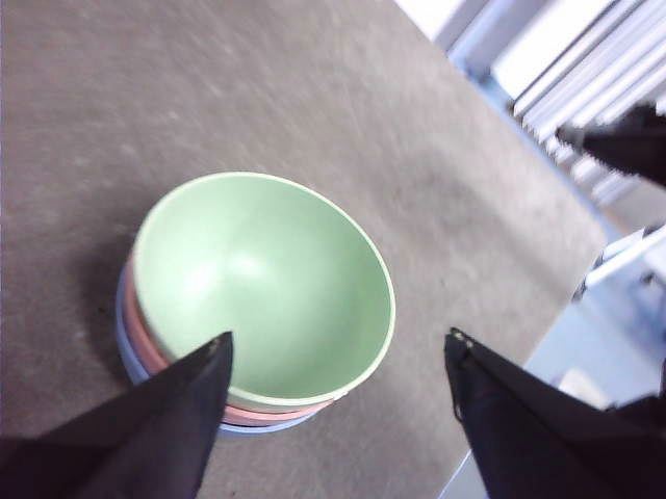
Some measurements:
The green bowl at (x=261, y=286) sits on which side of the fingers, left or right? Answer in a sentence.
Horizontally, the green bowl is offset from the gripper to the left.
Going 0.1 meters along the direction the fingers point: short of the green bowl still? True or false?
true
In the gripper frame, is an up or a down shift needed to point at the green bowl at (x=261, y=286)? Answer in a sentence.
In the gripper frame, pointing straight at the green bowl at (x=261, y=286) requires the gripper to move down.
